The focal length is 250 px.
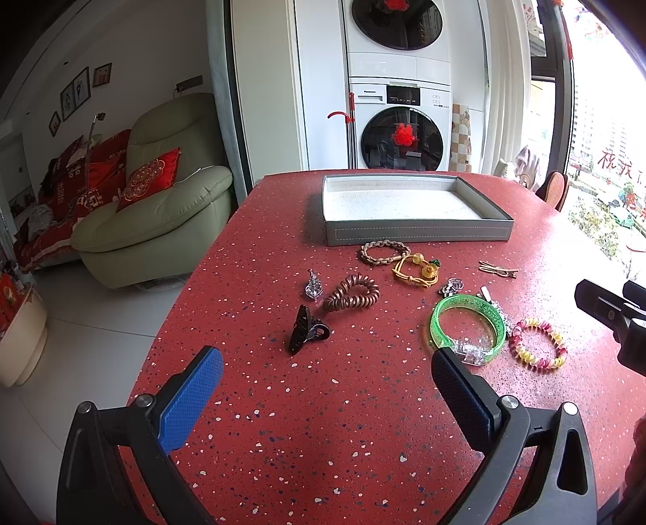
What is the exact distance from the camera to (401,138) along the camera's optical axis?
48.25 inches

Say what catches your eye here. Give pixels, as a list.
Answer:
- yellow cord charm (416, 270)

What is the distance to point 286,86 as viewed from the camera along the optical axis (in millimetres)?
857

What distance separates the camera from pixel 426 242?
32.4 centimetres

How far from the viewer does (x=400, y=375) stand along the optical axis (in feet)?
0.590

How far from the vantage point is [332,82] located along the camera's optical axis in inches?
42.17

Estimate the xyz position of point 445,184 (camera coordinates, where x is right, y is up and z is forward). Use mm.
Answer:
(259, 198, 471)

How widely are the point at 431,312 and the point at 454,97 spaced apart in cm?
165.7

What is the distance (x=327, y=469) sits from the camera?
5.03 inches

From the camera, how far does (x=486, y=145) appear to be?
1.106m

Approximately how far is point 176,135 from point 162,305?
3.498 feet

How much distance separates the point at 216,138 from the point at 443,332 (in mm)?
1536

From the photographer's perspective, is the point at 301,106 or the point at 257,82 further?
the point at 301,106

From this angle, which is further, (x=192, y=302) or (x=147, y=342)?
(x=147, y=342)

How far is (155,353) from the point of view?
0.205m

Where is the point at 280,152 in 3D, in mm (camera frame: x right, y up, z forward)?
(-215, 587, 1070)

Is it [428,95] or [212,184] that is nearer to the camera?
[212,184]

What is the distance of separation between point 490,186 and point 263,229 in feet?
1.887
